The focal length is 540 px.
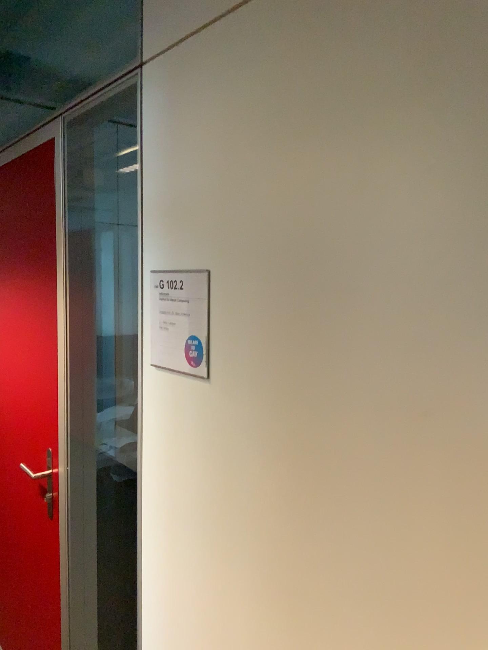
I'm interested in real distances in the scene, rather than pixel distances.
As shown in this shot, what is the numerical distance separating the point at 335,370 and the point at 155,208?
0.59 m

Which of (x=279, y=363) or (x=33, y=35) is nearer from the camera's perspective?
(x=279, y=363)

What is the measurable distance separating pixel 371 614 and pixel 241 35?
94 cm

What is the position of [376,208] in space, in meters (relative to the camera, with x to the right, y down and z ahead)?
(0.18, -0.15, 0.73)

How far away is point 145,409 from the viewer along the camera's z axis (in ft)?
4.06

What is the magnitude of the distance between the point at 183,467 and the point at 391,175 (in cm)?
73

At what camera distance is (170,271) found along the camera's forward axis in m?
1.13

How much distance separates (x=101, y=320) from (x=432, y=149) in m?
1.24

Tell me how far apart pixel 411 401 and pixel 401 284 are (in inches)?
6.0

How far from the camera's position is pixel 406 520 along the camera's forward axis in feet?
2.31

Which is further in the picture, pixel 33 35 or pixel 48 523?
pixel 33 35

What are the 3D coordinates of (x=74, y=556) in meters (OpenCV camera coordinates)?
(-0.52, 0.74, 1.68)

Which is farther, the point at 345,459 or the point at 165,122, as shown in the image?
the point at 165,122

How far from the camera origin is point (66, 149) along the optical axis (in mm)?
1631

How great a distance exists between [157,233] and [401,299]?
63cm

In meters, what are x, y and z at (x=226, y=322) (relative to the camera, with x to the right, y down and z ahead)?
(-0.03, 0.01, 1.00)

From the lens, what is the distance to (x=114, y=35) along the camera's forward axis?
10.1 feet

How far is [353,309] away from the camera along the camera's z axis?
0.76m

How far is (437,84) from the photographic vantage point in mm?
653

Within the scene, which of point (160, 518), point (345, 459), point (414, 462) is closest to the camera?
point (414, 462)

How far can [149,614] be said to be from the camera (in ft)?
4.14

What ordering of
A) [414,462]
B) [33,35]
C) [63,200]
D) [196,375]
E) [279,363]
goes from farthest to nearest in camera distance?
[33,35]
[63,200]
[196,375]
[279,363]
[414,462]

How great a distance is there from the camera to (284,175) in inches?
34.1
